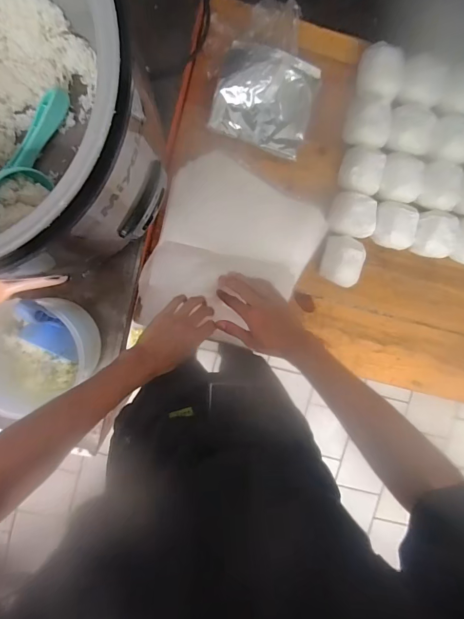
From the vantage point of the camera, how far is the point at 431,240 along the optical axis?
671mm

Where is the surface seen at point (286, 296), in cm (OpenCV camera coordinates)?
(9.7, -2.4, 68.3)

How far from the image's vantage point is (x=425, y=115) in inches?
25.77

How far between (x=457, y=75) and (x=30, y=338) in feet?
2.667

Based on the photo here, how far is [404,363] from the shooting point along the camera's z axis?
0.740m

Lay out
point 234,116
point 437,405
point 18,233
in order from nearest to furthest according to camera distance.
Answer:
point 18,233 < point 234,116 < point 437,405

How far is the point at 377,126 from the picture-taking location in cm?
65.5

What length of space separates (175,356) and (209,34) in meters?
0.526

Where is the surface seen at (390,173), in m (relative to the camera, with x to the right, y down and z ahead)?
(0.278, -0.239, 0.670)

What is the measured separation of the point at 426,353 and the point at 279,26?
0.631m

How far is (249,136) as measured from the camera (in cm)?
65.6

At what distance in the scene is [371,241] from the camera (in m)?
0.688

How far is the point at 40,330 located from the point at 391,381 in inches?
24.83

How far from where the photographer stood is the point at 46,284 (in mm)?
613

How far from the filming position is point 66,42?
18.41 inches

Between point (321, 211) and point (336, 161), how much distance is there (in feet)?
0.289

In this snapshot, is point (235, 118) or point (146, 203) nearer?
point (146, 203)

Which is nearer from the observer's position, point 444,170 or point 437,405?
point 444,170

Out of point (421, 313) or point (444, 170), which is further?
point (421, 313)

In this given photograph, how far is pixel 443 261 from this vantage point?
0.701 metres

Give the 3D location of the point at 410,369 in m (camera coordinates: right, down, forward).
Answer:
(0.343, 0.115, 0.743)

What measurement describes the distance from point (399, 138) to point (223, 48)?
337 mm

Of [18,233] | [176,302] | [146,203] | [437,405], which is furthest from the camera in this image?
[437,405]
